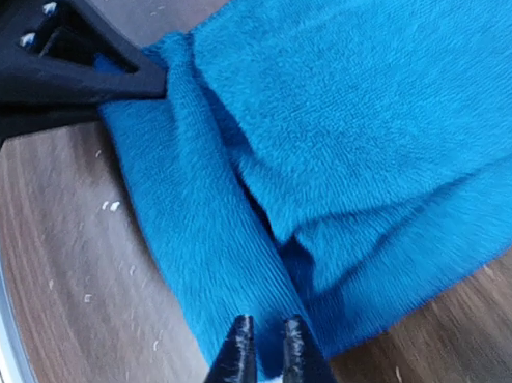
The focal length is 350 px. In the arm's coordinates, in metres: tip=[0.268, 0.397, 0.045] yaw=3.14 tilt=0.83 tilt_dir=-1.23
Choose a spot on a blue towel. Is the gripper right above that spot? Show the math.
Blue towel: at (372, 122)
Where the gripper would land: (269, 329)
Offset right in the picture ≈ 0.034 m
Offset up in the picture ≈ 0.062 m
Picture right, in the arm's axes = (cos(yaw), sin(yaw)) = (cos(3.14), sin(3.14)) = (-1.000, 0.002)
Picture up, in the arm's axes = (-sin(yaw), cos(yaw)) = (-0.002, -1.000)
Move = offset right * picture right + offset up * picture up = 0.034 * (-1.000, 0.002) + 0.062 * (-0.002, -1.000) = (-0.034, -0.062) m
Target = tip + move = (0.268, 0.397) + (-0.034, -0.062) = (0.234, 0.335) m
Distance to move = sqrt((-0.034)^2 + (-0.062)^2) = 0.071 m
Lined up (within 0.02 m)? 0.071 >= 0.02, so no
